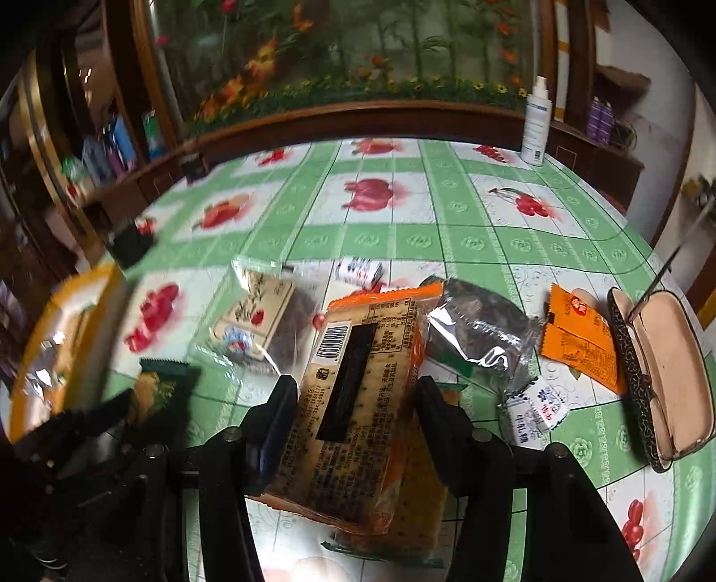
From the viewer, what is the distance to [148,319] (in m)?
0.225

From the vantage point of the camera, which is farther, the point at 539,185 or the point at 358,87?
the point at 358,87

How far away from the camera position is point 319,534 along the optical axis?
0.109 m

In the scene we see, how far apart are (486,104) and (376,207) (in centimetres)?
108.9

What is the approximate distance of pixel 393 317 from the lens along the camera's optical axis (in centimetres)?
12.7

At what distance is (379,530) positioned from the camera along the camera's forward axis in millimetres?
73

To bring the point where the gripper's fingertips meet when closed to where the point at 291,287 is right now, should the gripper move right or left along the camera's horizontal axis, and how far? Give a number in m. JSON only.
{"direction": "left", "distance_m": 0.041}

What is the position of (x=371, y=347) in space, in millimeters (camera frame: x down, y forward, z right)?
(17, 120, 8)

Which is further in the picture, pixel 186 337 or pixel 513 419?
pixel 186 337

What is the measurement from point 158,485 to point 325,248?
23.2cm

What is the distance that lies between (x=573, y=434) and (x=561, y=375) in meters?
0.043

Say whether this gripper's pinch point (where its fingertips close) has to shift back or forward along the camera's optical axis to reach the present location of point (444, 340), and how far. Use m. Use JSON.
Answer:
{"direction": "forward", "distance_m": 0.026}

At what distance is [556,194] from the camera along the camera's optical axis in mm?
300

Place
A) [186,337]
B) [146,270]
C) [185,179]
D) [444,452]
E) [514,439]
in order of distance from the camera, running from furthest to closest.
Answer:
[185,179]
[146,270]
[186,337]
[514,439]
[444,452]

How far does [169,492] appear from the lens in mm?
50

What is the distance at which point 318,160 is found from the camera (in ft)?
1.366

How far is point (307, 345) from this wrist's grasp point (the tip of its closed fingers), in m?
0.067

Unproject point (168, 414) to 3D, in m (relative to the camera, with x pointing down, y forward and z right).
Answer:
(0.072, 0.145, -0.126)

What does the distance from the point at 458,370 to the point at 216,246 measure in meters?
0.280

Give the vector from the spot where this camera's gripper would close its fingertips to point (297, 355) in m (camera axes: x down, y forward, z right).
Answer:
(-0.005, 0.053, -0.039)

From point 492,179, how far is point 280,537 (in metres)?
0.447

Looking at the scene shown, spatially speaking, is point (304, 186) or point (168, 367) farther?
point (304, 186)

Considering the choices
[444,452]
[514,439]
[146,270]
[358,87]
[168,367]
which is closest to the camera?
[444,452]

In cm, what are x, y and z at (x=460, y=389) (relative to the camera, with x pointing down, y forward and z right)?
(4.9, 15.5, 6.6)

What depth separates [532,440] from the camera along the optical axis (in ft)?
0.361

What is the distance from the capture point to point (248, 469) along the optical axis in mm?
66

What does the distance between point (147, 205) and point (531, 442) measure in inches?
65.55
